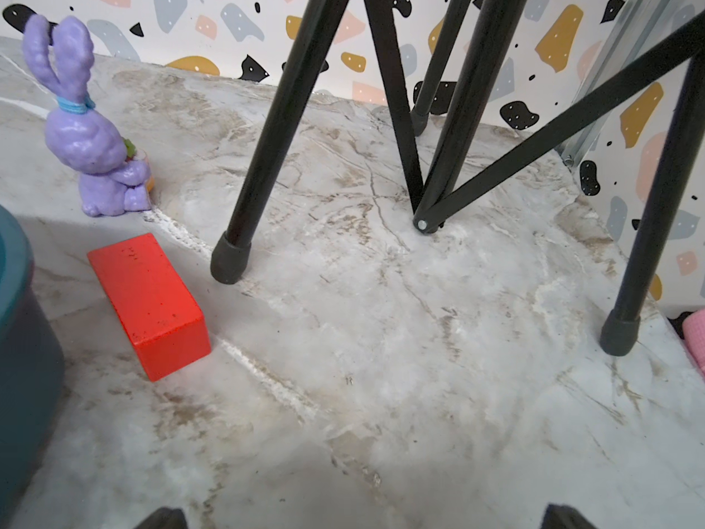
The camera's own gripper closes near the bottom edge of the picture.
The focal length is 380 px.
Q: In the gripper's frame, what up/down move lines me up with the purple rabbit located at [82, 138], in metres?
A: The gripper should go 0.076 metres up.
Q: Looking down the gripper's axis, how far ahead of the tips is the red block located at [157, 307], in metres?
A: That'd be 0.079 metres.
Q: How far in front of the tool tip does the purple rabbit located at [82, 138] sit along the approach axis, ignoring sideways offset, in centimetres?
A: Around 14.0 centimetres to go.
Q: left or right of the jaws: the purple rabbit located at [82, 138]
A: Left, as far as I can tell.
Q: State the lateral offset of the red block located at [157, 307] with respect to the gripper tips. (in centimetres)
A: 9.0 centimetres to the left, roughly.
